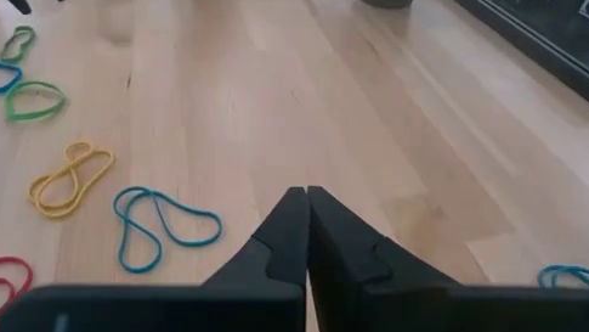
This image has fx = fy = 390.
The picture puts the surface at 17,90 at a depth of 37 centimetres.
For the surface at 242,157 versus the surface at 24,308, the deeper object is the surface at 242,157.
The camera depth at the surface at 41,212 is 28 centimetres.
